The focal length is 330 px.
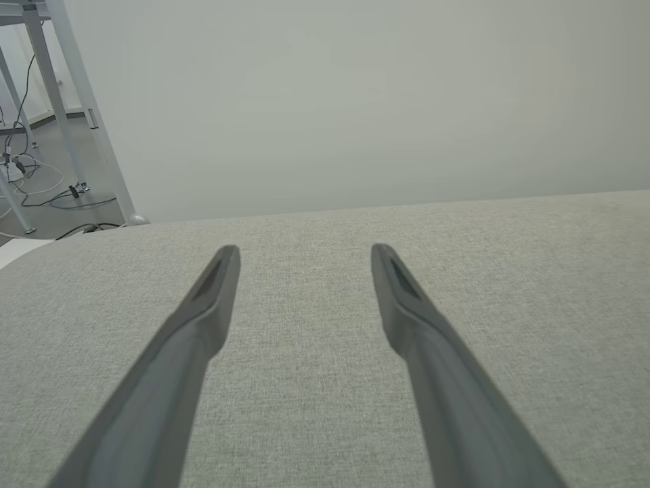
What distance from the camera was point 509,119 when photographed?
576 mm

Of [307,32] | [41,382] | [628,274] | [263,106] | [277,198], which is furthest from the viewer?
[277,198]

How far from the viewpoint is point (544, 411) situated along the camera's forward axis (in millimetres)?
192

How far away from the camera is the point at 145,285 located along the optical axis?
28.3 cm

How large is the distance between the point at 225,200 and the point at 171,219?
13.1 centimetres

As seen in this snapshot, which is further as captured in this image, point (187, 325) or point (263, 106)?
point (263, 106)

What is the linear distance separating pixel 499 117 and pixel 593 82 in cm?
15.2

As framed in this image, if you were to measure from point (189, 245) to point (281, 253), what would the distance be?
105 mm

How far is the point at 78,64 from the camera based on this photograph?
47.9 cm

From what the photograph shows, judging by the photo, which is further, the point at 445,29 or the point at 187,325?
the point at 445,29

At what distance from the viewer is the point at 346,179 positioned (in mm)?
625

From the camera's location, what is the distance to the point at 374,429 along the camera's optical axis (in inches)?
7.21

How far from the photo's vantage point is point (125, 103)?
1.703 feet

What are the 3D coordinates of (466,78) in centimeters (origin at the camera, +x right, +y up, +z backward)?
(22.4, 26.5, -53.3)

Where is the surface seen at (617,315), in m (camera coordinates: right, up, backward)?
(0.206, -0.050, -0.246)

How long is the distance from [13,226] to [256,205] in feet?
3.777

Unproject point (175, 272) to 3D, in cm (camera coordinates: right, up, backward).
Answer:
(-13.9, -2.7, -29.6)

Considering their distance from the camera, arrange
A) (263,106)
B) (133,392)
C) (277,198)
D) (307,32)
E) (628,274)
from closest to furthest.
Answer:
(133,392) → (628,274) → (307,32) → (263,106) → (277,198)

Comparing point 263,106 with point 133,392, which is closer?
point 133,392

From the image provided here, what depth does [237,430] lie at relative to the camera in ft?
0.597

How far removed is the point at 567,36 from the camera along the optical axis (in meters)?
0.507

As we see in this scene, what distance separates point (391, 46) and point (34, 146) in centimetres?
251.6

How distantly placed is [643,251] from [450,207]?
0.174 m
